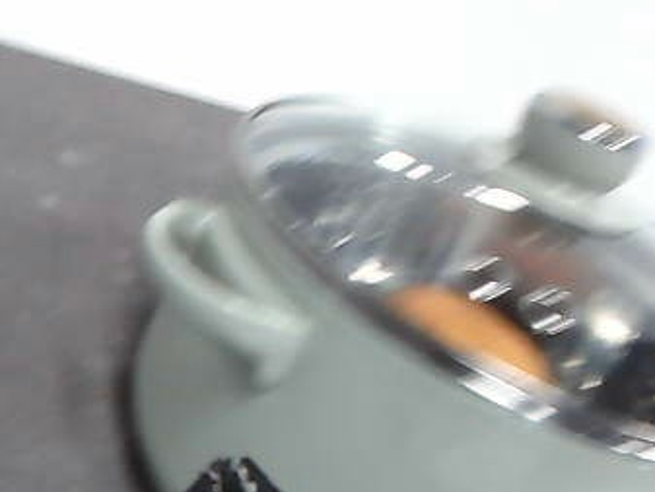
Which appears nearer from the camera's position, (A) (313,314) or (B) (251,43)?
(A) (313,314)

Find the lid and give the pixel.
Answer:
(510, 261)

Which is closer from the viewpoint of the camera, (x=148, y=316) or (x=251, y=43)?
(x=148, y=316)

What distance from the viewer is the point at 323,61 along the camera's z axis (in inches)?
32.88

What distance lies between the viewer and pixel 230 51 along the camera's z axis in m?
0.806

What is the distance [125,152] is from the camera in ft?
2.118

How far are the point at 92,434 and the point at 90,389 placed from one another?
0.101ft

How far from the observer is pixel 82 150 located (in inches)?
24.39

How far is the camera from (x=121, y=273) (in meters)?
0.496

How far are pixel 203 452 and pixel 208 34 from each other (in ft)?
1.825

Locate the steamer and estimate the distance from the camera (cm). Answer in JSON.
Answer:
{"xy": [374, 446], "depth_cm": 26.6}

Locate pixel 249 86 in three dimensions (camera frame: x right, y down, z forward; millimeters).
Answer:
(-73, -148, 829)

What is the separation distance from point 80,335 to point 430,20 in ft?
1.743

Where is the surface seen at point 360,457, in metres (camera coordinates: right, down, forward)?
(0.010, 0.065, 0.268)

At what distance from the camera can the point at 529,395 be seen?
0.254 meters

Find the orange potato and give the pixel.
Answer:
[471, 325]

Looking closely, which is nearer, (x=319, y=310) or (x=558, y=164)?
(x=319, y=310)

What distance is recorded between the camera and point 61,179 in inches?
22.36

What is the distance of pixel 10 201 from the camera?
51.8 centimetres

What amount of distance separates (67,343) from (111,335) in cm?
2.7
